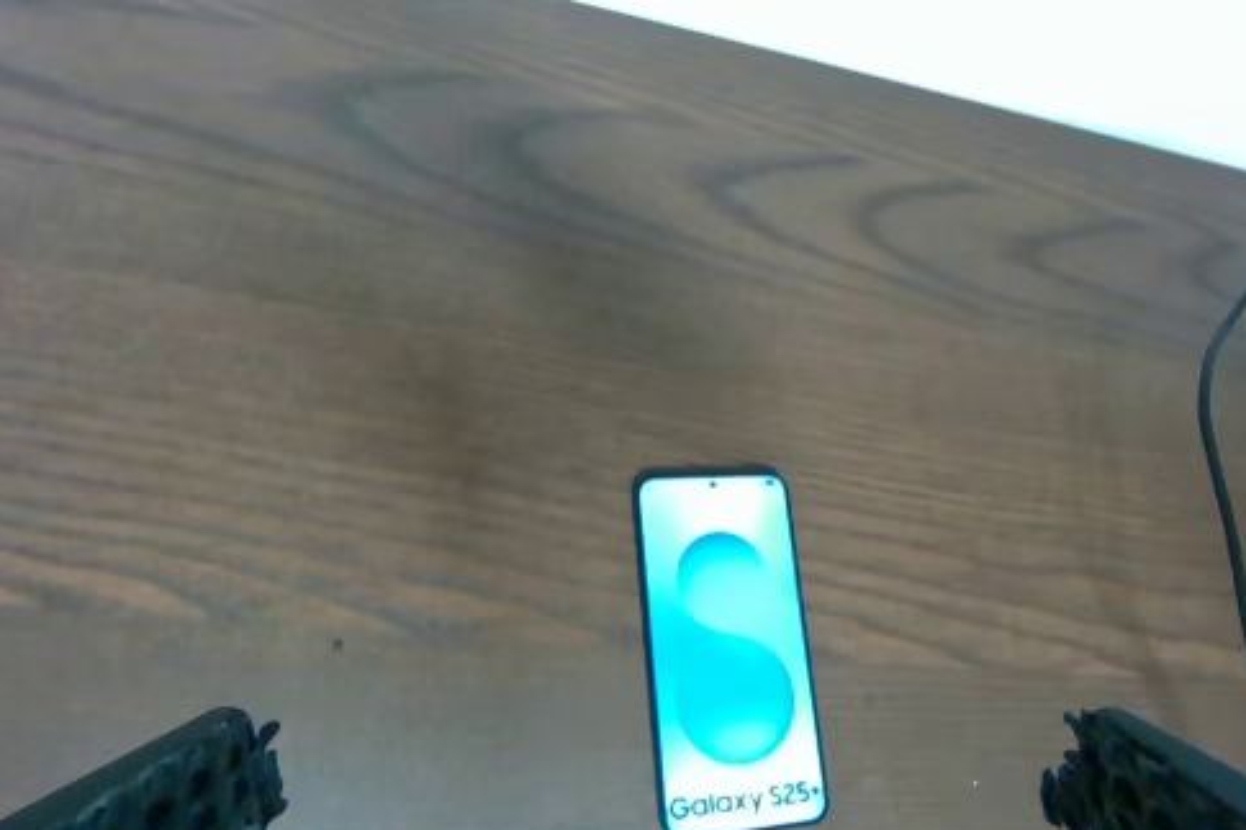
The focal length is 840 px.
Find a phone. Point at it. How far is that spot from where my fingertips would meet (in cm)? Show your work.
Where the fingertips would meet: at (651, 759), depth ≈ 9.5 cm
Phone: at (723, 615), depth ≈ 37.4 cm
Forward = object depth − fingertip depth = 37.4 − 9.5 = 27.9 cm
Right of the fingertips ≈ 2.9 cm
Down from the fingertips ≈ 3.4 cm
Straight-line distance = √(forward² + right² + down²) = √(27.9² + 2.9² + 3.4²) = 28.3 cm
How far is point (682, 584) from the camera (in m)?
0.37
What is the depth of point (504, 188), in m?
0.42
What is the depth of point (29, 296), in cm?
34.2
